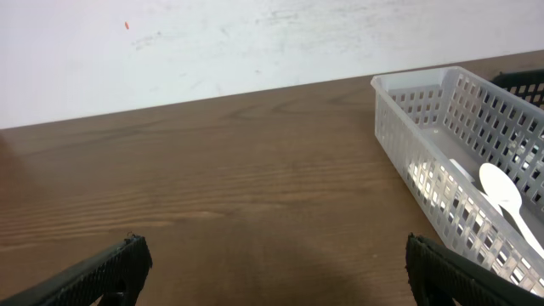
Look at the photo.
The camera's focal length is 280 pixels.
Am I, at my fingertips, closer than 100 millimetres to the spoon @ x=499, y=187? Yes or no?
no
Am I, at my fingertips, closer than 200 millimetres to the black basket @ x=522, y=83? Yes or no?
no
